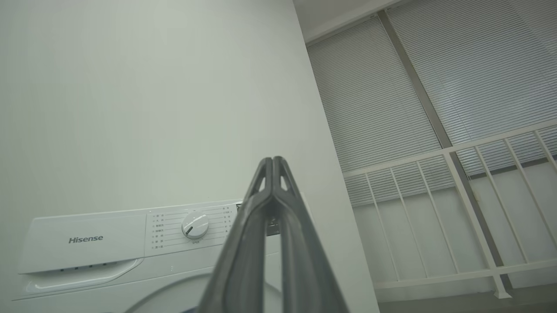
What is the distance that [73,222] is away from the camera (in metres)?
0.396

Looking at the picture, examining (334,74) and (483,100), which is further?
(334,74)

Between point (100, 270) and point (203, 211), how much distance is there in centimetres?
20.7

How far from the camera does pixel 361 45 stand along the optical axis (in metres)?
1.779

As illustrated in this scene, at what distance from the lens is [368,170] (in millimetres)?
1621

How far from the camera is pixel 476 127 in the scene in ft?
4.470

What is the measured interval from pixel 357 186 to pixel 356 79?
881 mm

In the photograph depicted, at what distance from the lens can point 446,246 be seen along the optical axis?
4.618 feet

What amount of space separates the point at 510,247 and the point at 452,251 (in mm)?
327

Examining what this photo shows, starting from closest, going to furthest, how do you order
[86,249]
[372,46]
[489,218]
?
1. [86,249]
2. [489,218]
3. [372,46]

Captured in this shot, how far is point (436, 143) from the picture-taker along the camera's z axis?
4.794 ft

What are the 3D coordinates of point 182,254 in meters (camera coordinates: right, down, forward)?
(-0.196, 0.213, 0.434)

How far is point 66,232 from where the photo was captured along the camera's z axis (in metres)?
0.386

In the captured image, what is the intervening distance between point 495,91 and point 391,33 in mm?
829

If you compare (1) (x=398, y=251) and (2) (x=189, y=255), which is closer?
(2) (x=189, y=255)

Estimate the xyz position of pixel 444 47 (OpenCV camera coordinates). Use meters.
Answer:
(1.218, -0.753, 1.496)

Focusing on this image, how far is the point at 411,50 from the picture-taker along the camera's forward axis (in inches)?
63.06

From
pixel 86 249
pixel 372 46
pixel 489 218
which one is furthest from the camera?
pixel 372 46

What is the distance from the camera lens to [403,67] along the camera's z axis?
162.6 centimetres

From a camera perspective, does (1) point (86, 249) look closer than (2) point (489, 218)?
Yes

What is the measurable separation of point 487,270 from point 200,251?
5.585 feet

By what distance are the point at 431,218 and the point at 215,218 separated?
1589 mm

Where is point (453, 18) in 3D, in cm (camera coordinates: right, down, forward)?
(128.9, -97.1, 148.8)
